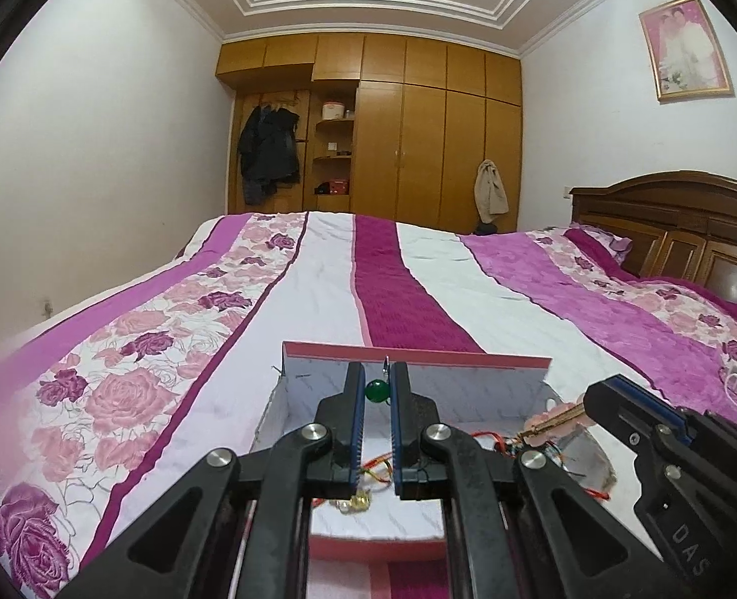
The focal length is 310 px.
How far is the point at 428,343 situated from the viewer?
0.48 m

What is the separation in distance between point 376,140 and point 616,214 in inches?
76.68

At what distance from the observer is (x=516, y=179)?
2.49m

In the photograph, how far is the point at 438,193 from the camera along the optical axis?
8.292 feet

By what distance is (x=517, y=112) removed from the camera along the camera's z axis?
2.29m

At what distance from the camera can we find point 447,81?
7.230 feet

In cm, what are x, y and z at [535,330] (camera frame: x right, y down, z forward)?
(32.5, 6.2, 53.0)

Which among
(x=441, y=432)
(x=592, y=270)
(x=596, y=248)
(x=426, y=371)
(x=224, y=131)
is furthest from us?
(x=224, y=131)

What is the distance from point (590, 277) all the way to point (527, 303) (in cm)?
66.1

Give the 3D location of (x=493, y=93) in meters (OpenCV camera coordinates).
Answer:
(1.168, -1.950, 2.231)

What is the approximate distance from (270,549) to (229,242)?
3.778 ft

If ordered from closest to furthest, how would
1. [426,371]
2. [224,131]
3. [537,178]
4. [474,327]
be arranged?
1. [426,371]
2. [474,327]
3. [537,178]
4. [224,131]

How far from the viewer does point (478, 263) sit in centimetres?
107.1

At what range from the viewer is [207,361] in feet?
1.16

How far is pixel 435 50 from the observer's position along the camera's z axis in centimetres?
210.2

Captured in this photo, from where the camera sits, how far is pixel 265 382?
33.6cm

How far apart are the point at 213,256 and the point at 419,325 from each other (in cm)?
73.5

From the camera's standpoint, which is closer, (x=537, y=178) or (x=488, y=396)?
(x=488, y=396)

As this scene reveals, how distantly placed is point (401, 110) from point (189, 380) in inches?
105.73

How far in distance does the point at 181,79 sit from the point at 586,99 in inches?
120.86

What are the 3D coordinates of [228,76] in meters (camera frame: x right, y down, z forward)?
(-1.400, -2.192, 2.182)

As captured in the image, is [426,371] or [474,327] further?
[474,327]

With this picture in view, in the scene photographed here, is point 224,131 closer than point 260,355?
No
